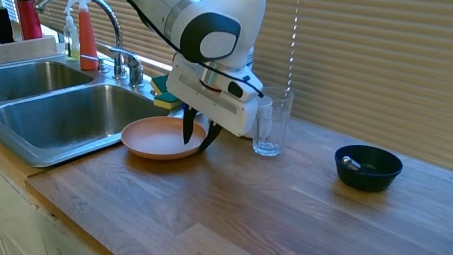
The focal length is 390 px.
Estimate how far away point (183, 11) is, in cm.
59.3
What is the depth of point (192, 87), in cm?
77.5
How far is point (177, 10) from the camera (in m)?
0.599
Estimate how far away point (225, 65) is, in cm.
68.9
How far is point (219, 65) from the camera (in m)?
0.690
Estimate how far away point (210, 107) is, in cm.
76.9
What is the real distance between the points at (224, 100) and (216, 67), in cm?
7.3
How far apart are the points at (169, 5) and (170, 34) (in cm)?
4.4
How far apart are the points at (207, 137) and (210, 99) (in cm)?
8.6
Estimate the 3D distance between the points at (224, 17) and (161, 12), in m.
0.101
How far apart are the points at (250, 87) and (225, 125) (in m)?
0.094
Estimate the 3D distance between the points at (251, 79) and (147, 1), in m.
0.224
